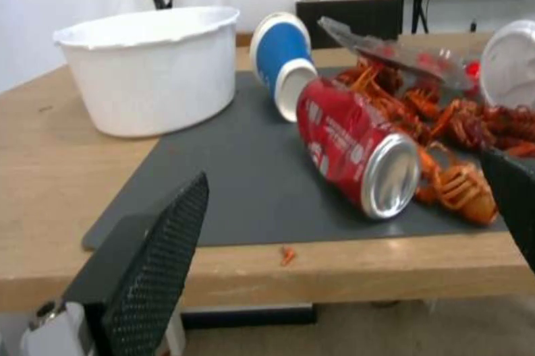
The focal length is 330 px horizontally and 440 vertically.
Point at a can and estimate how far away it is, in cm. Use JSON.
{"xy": [368, 158], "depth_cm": 23.8}
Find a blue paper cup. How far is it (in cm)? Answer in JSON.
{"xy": [280, 46], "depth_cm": 42.2}
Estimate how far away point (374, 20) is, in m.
0.726
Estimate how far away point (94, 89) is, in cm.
37.4
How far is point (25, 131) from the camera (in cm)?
43.1
